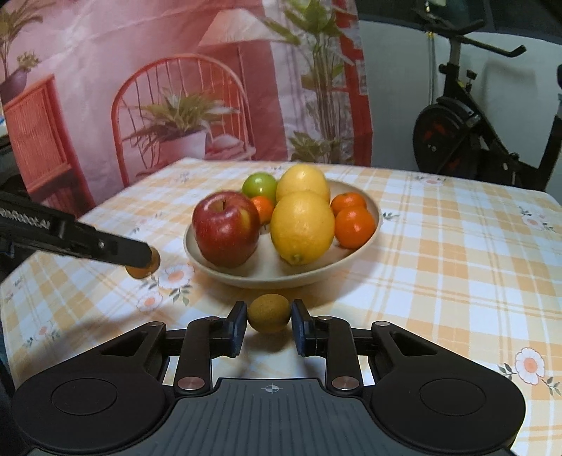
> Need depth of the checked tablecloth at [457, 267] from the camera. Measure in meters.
The depth is 0.183 m.
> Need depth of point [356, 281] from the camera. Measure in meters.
The depth is 0.199 m.
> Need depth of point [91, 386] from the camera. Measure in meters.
The depth is 0.047 m.
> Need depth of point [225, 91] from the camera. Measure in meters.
The depth is 0.663 m.
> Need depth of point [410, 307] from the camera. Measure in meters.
The depth is 0.165 m.
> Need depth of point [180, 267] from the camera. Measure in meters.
The depth is 0.255 m.
